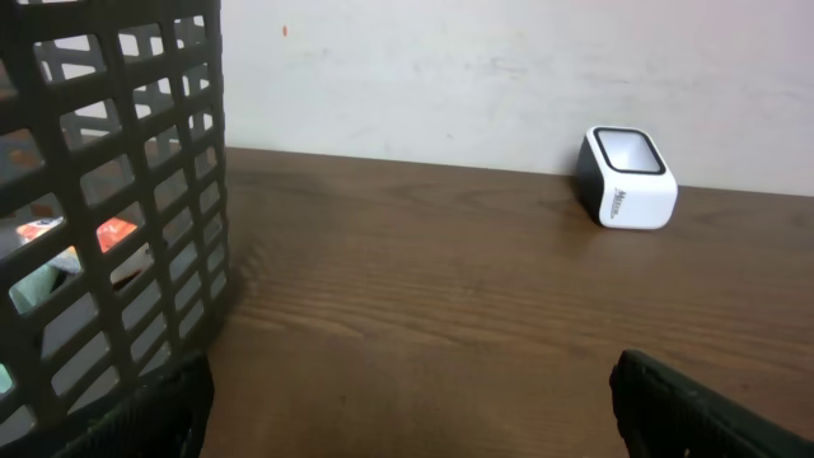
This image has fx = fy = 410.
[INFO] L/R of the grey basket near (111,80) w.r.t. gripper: left
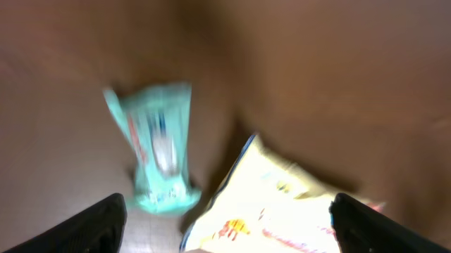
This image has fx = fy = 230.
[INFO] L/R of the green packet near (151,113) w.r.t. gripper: left
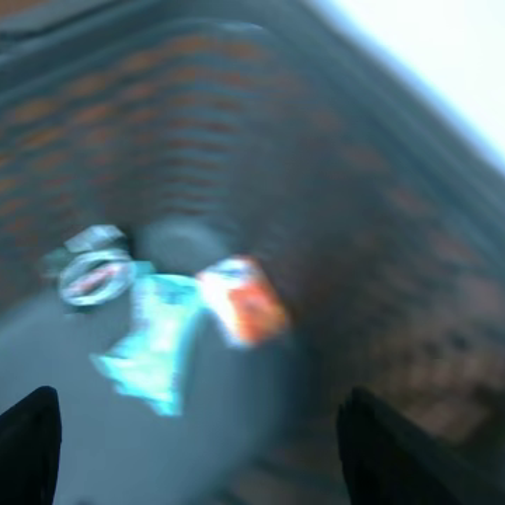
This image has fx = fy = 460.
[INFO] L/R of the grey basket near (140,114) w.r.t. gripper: left
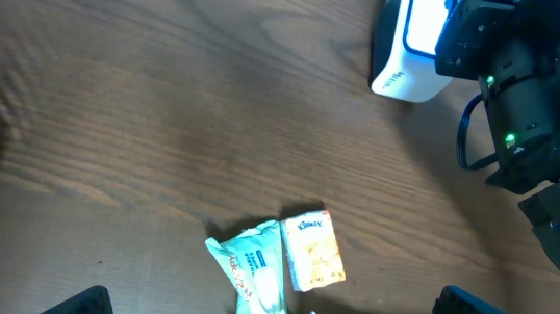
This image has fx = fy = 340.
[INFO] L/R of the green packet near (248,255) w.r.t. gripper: left
